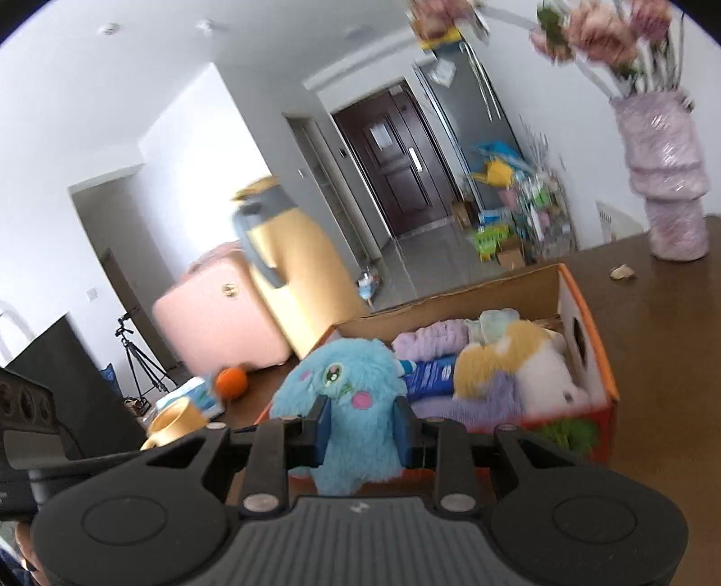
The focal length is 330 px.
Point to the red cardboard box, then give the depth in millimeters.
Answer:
(600, 361), 185 millimeters

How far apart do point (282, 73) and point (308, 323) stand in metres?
3.961

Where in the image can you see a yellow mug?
[174,417]

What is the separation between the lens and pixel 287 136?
293.7 cm

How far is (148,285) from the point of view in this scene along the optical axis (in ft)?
11.732

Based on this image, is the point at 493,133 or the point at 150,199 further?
the point at 150,199

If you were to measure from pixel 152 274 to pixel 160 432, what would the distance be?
3.869 metres

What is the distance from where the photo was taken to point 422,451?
0.091 m

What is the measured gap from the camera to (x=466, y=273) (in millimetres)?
2638

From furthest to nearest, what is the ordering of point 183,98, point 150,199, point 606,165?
1. point 150,199
2. point 183,98
3. point 606,165

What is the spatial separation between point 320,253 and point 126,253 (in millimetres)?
4254

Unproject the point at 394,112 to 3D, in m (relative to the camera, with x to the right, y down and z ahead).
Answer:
(0.447, -2.857, 3.828)

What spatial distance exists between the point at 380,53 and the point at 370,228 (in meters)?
2.414

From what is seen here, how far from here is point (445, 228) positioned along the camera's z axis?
13.591 feet

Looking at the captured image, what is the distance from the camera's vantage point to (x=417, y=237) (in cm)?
433.6

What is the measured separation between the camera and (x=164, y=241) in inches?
124.72

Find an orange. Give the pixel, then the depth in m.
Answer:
[232, 381], 0.575 m

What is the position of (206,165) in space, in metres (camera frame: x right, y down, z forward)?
(-1.425, -1.477, 2.594)

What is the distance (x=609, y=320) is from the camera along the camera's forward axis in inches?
11.98

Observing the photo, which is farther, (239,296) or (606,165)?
(606,165)
